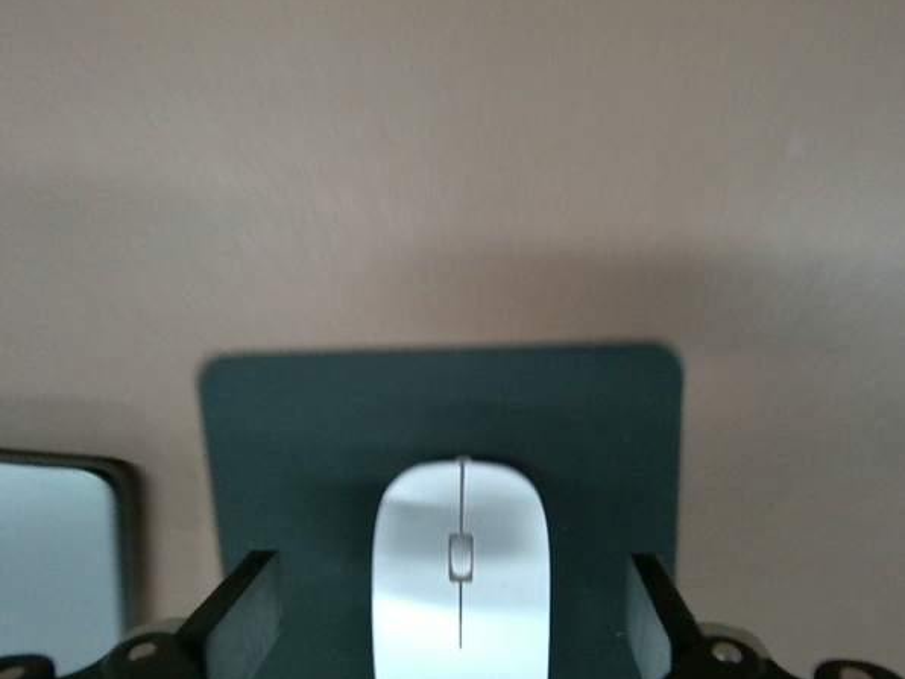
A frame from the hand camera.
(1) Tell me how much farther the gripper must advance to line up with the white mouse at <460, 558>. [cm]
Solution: Approximately 3.1 centimeters.
